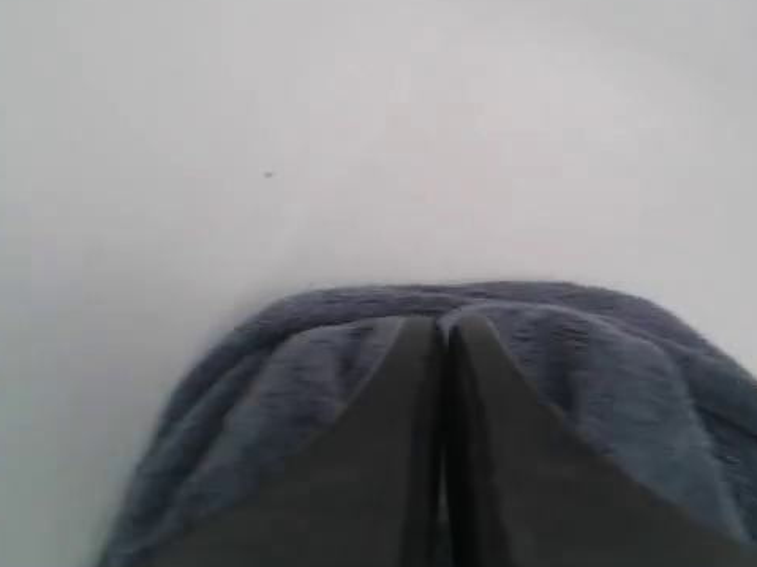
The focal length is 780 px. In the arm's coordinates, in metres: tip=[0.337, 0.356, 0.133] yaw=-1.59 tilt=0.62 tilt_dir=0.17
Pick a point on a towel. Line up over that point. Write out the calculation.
Towel: at (642, 371)
Spot straight below the gripper: (487, 407)
Offset right in the image: about 0.038 m
Offset up in the image: about 0.009 m
Image right, in the arm's axes = (cos(yaw), sin(yaw)) = (cos(-1.59), sin(-1.59)) = (-0.019, -1.000)
Image up, in the arm's axes = (-sin(yaw), cos(yaw)) = (1.000, -0.019)
Move = offset right * image right + offset up * image up = 0.038 * (-0.019, -1.000) + 0.009 * (1.000, -0.019) = (0.008, -0.038) m
Goal = tip + move = (0.337, 0.356) + (0.008, -0.038) = (0.345, 0.318) m
Length of the move = sqrt(0.008^2 + (-0.038)^2) = 0.039 m
Lined up to begin with (within 0.02 m)? 0.039 >= 0.02, so no
